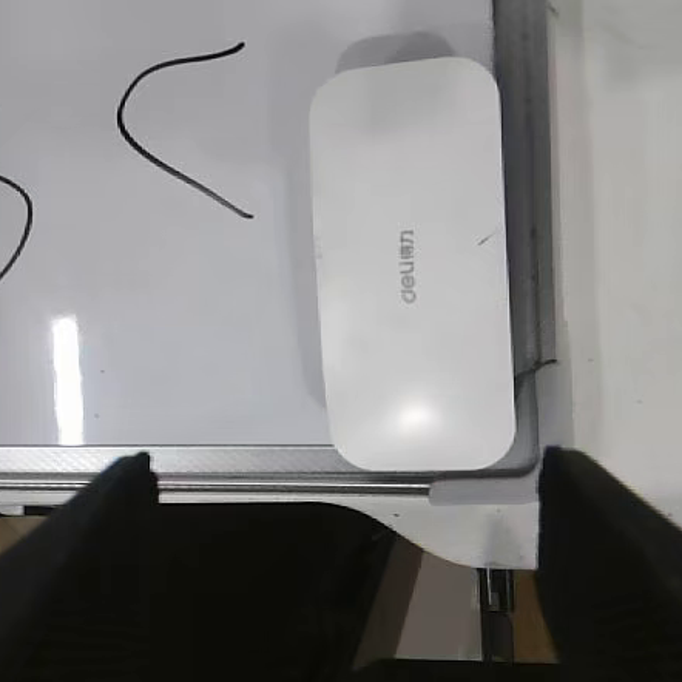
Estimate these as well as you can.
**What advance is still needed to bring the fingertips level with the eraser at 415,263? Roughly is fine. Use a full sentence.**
The eraser at 415,263 lies ahead of the gripper tips, along the gripper axis, by 5 inches.

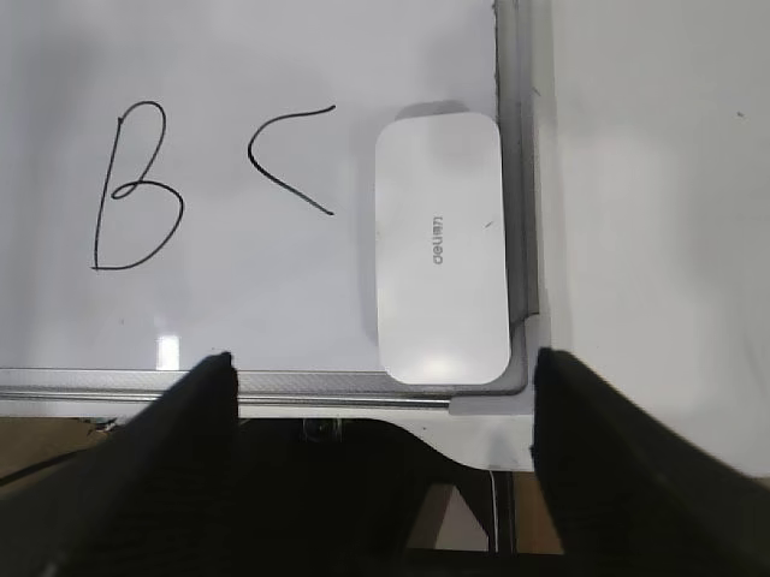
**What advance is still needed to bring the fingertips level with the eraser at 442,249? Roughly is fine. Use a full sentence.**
The eraser at 442,249 lies ahead of the gripper tips, along the gripper axis, by 6 inches.

